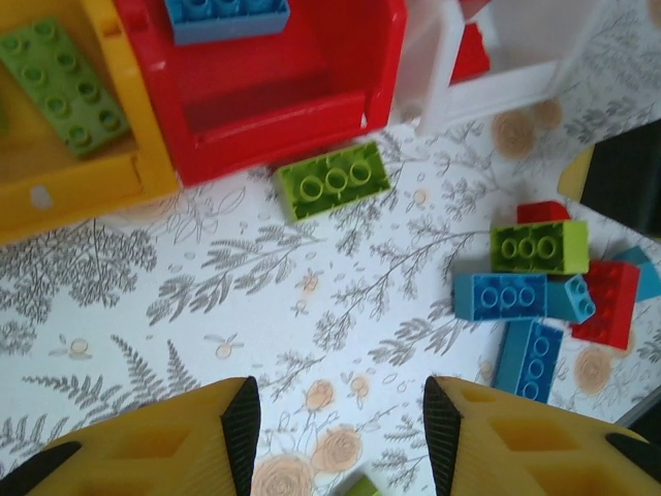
- displacement to the small olive-green four-stud plastic brick at (317, 185), fingertip origin, gripper axes
Answer in a sentence.
- The TCP reaches the small olive-green four-stud plastic brick at (317, 185) after a tool-frame translation of 0.5 in to the left, 0.1 in up and 6.1 in forward.
- Does the TCP fall short of the blue lego at (485, 297) after 10 in along its heading?
- No.
- pointing at the green brick at (39, 54): required horizontal and vertical move
Answer in a sentence.
- To point right at the green brick at (39, 54), I need to shift 5.8 in to the left and 2.8 in up.
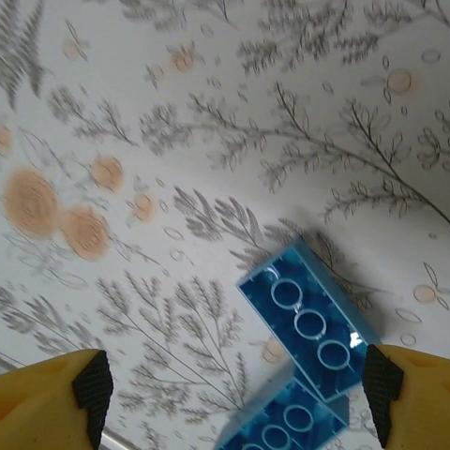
- Does the TCP fall short of the blue lego at (292, 292) after 3.8 in along its heading?
- No.
